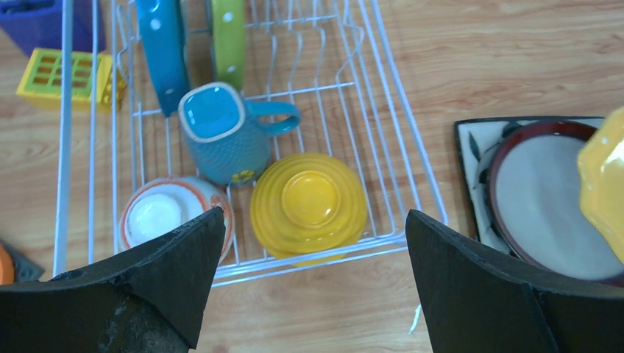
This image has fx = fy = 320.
How far am I from the blue-grey mug at (228, 135), measured at the fingertips? Use centimetres. Format: JSON Answer: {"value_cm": 13.6}
Is the small yellow grid block at (40, 84) located at the right of the gripper, in this picture? Format: JSON Answer: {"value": false}
What's the along-axis gap between the gripper tips and the small yellow grid block at (40, 84)? Use centimetres. Format: JSON Answer: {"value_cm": 23.5}
Give the horizontal offset in the image from the fingertips to the yellow bowl at (308, 200). Use centimetres. Format: JSON Count right as positive. Answer: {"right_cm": -0.8}
How far is the yellow plate at (601, 154) from my fingertips? Use centimetres. Format: JSON Answer: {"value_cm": 30.5}
How much farther forward along the gripper's pointing direction is the yellow bowl at (308, 200) than the fingertips? Use centimetres. Format: JSON Answer: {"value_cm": 9.2}
